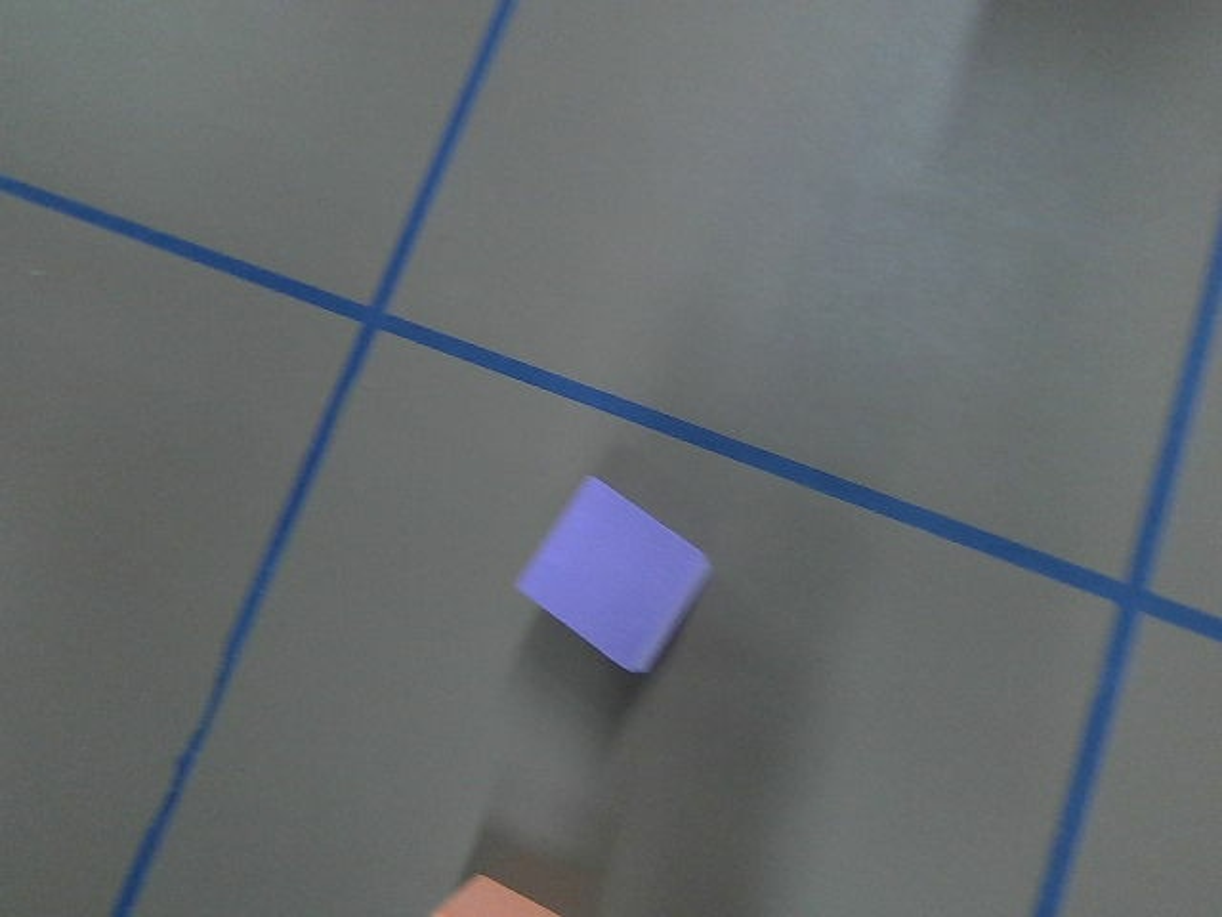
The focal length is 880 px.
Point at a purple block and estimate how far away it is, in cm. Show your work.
Pixel: (608, 572)
Opposite edges: (550, 531), (679, 620)
Size in pixels = sqrt((679 - 550)**2 + (620 - 531)**2) = 157 px
Actual size ~ 7.0 cm
Depth = focal length * actual size / size in pixels = 880 * 7.0 / 157 = 39.2 cm
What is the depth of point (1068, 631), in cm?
41.0
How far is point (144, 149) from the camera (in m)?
0.549
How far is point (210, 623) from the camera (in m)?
0.481
